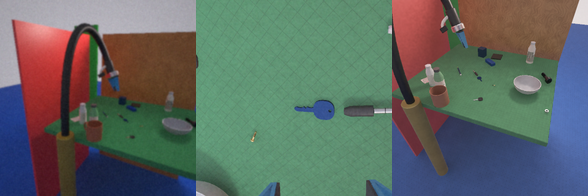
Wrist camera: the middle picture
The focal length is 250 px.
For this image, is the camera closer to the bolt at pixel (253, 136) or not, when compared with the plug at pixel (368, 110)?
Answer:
nope
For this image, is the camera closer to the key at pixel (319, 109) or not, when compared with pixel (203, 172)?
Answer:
yep
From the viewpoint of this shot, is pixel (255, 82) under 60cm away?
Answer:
yep
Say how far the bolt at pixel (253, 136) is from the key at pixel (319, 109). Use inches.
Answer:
4.4in
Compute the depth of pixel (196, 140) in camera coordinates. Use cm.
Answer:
41.2cm
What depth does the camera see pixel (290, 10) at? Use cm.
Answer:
27.8cm
